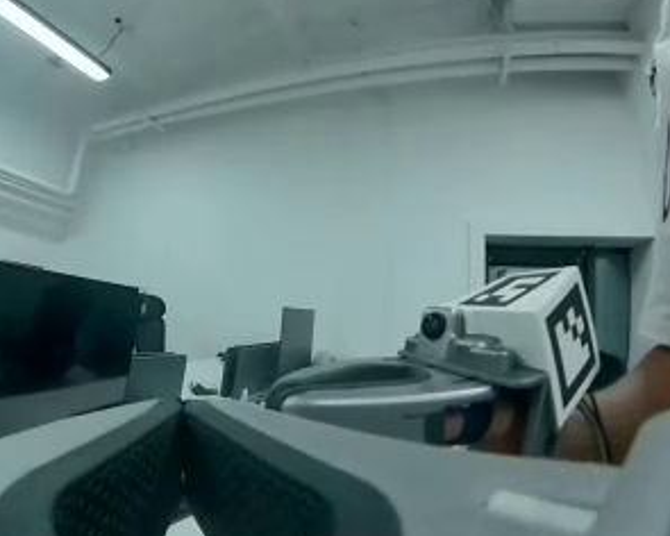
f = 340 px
If you measured straight from the surface at column 325, row 85 to the surface at column 67, row 387 with a ruler, what would you get? Tell me briefly.
=> Best guess: 2.66 meters.
Estimate the distance that separates the surface at column 425, row 275 and the surface at column 205, row 369. Tell me briefly.
=> ~1.58 meters
Length of the straight line joining the surface at column 17, row 169 and the surface at column 119, row 137? Answer in a sentence.
=> It comes to 1.27 meters.
Which is at a greater distance from the camera, the surface at column 325, row 85 or the surface at column 205, row 369? Tell me briefly.
=> Probably the surface at column 325, row 85.
